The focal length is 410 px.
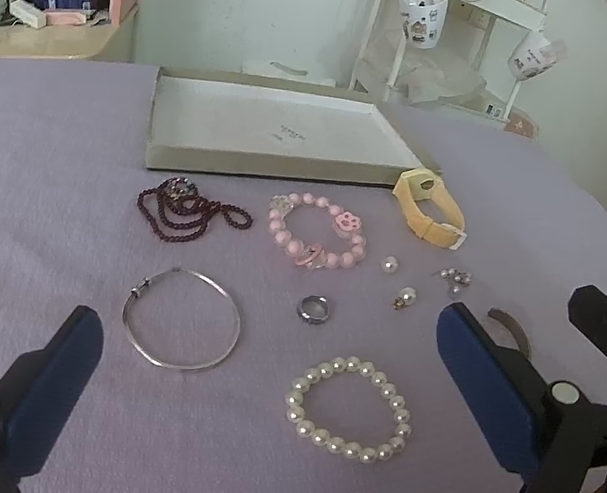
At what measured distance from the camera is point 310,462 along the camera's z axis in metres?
0.187

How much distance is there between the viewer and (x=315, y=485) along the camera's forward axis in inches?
7.01

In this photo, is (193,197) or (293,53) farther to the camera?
(293,53)

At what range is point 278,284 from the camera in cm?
27.0

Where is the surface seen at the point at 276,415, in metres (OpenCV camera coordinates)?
(-0.013, 0.090, 0.202)

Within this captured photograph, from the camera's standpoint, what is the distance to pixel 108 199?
0.912 feet

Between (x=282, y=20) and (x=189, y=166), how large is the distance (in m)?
0.765

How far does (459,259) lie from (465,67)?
0.610m

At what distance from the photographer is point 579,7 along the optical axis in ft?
3.261

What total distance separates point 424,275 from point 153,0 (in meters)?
0.889

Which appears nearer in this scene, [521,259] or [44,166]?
[44,166]

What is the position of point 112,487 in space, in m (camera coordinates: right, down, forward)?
(-0.084, 0.114, 0.147)

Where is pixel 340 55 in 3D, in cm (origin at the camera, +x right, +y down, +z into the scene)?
(10.5, -50.8, 99.9)

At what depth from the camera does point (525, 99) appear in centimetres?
122.0

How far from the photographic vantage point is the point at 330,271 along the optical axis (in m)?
0.292

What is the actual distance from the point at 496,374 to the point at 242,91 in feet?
1.502

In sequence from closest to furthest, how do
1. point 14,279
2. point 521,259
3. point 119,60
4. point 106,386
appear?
point 106,386, point 14,279, point 521,259, point 119,60

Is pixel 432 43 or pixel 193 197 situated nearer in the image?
pixel 193 197

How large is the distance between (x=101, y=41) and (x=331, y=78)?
0.667m

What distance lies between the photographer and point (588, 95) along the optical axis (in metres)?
1.272

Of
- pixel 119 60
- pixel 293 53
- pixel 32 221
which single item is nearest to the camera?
pixel 32 221

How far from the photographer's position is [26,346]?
179mm

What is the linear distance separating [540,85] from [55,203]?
4.918 feet
